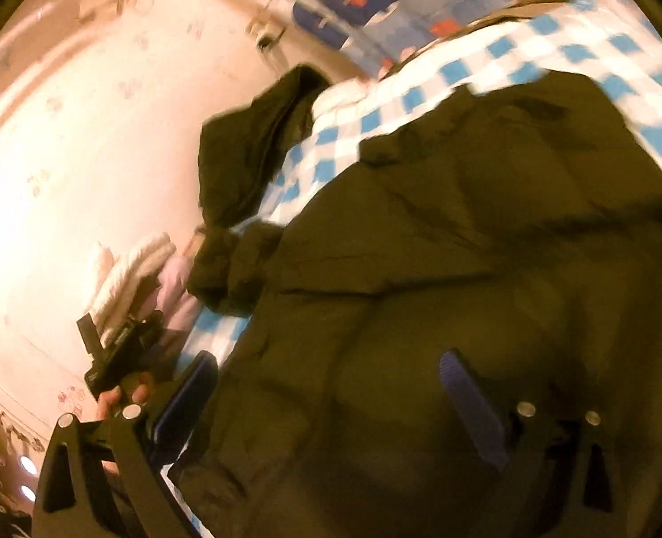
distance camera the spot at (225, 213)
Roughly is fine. 0.76 m, roughly.
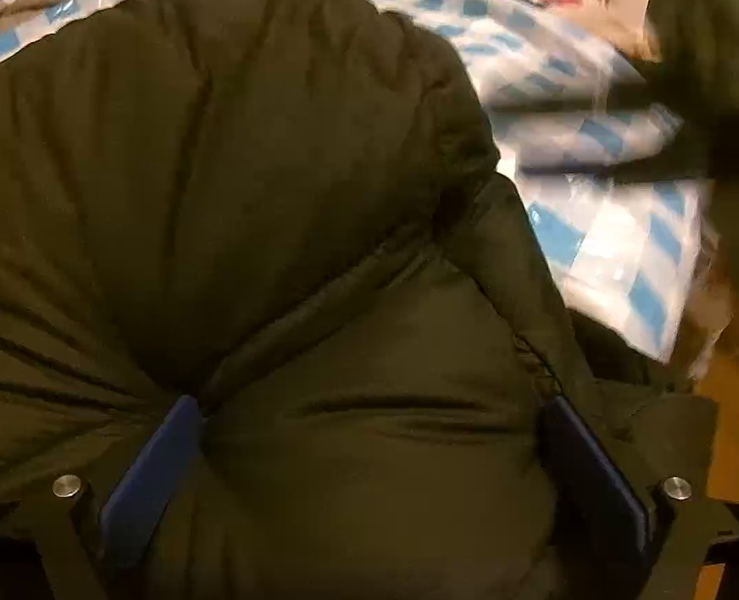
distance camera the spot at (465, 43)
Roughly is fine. 0.51 m, roughly.
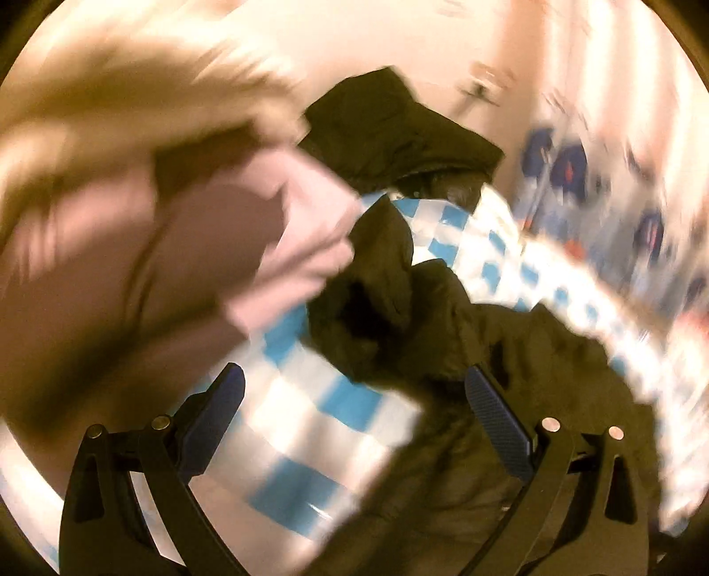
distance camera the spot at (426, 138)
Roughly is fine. 0.58 m, roughly.
